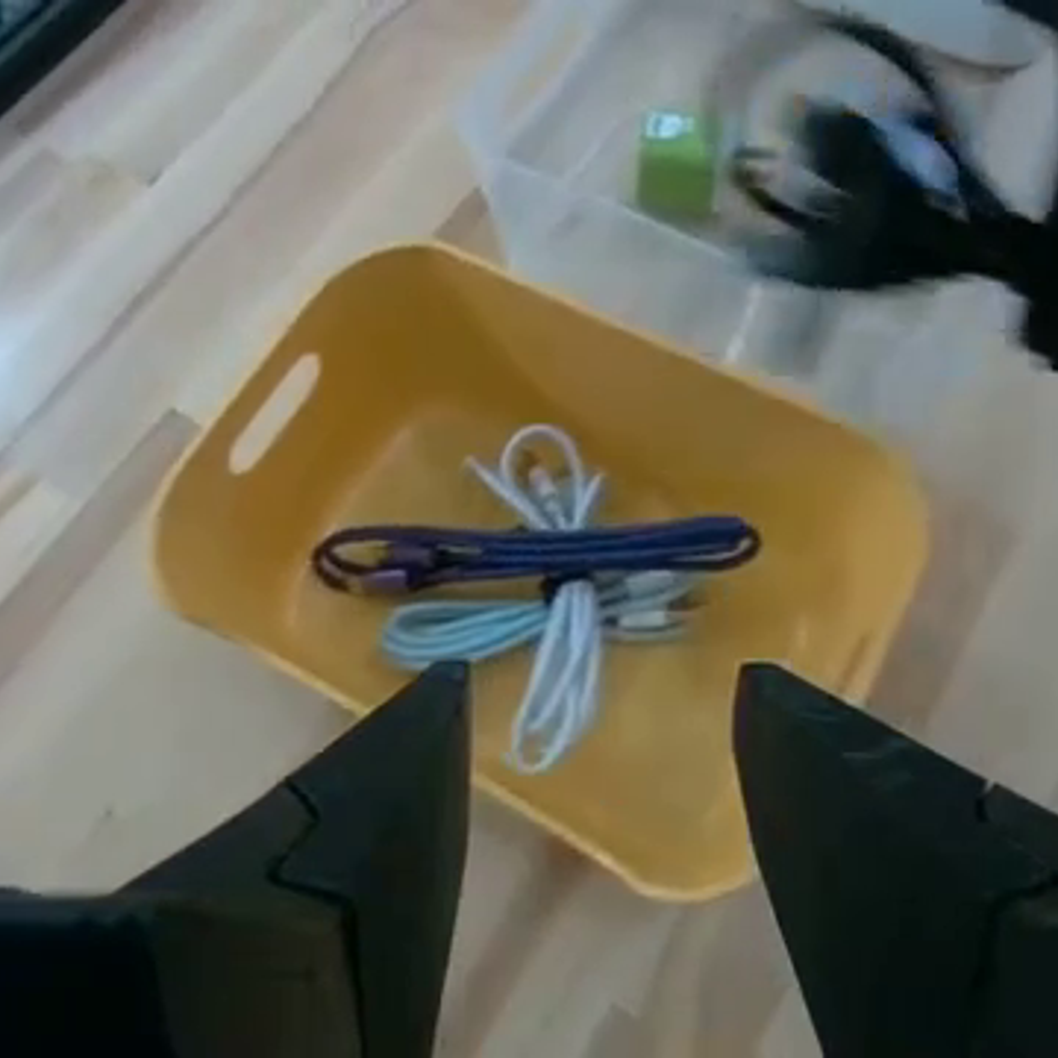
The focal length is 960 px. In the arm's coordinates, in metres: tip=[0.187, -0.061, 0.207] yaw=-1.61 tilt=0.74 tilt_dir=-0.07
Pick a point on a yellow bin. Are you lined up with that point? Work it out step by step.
Yellow bin: pixel (430, 357)
Spot straight below the gripper: (536, 853)
Gap right in the picture ~ -0.040 m
Gap up in the picture ~ 0.177 m
Picture right, in the arm's axes = (cos(yaw), sin(yaw)) = (cos(-1.61), sin(-1.61)) = (-0.039, -0.999)
Picture up, in the arm's axes = (-sin(yaw), cos(yaw)) = (0.999, -0.039)
Move = gap right * picture right + gap up * picture up = -0.040 * (-0.039, -0.999) + 0.177 * (0.999, -0.039) = (0.178, 0.033) m
New position = tip + move = (0.187, -0.061) + (0.178, 0.033) = (0.365, -0.028) m
Distance to move = sqrt(0.178**2 + 0.033**2) = 0.181 m
Lined up (within 0.02 m)? 0.181 >= 0.02, so no
